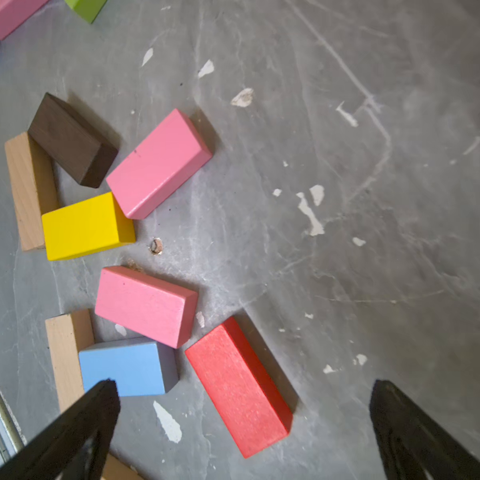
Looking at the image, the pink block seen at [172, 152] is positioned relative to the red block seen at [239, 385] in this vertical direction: up.
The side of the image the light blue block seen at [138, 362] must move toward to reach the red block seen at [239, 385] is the right.
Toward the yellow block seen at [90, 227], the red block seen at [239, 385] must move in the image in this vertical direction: up.
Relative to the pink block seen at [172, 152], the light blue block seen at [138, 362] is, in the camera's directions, 0.023 m left, 0.115 m down and 0.010 m forward.
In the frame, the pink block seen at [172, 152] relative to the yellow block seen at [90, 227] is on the right.
